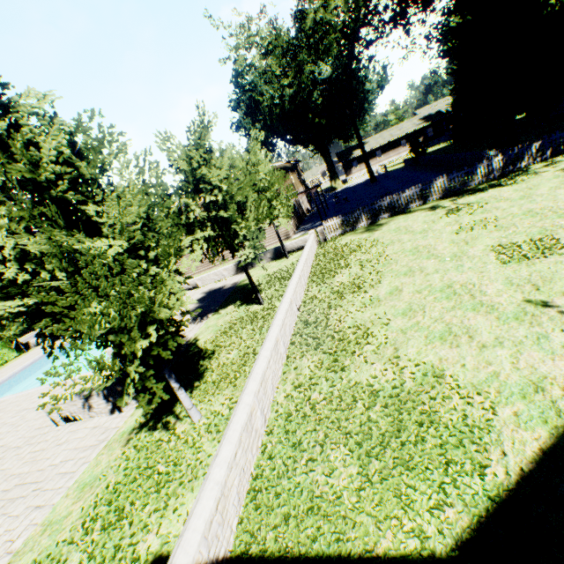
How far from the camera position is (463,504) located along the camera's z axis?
343 cm

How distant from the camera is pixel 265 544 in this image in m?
3.98

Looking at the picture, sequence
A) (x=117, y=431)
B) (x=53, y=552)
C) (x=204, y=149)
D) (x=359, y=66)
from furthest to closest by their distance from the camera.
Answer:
(x=359, y=66), (x=204, y=149), (x=117, y=431), (x=53, y=552)

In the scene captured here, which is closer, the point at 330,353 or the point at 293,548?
the point at 293,548

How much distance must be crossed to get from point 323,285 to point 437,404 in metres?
7.40

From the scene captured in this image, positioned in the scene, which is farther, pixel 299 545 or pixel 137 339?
pixel 137 339

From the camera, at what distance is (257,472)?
505 cm

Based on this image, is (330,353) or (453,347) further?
(330,353)

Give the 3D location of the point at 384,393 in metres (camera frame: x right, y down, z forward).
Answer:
(2.01, 2.19, 5.53)

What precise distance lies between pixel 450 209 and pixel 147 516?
1662cm

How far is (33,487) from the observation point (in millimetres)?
7410

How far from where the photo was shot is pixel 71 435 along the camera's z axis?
29.8 ft

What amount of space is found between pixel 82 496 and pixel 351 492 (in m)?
6.21

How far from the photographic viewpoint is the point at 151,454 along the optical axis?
6.70 meters

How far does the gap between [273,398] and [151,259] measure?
4161mm

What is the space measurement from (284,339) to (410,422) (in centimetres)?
431

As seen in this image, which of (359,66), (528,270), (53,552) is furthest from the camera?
(359,66)

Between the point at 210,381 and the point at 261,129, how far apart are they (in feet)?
167

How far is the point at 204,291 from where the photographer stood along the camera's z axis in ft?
68.1

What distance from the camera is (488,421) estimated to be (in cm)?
425

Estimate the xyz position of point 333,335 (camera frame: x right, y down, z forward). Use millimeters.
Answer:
(1475, 1526, 8070)

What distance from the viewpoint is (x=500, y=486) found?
3.43 metres

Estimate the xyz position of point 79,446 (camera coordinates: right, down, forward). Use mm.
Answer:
(-5967, 4849, 8320)
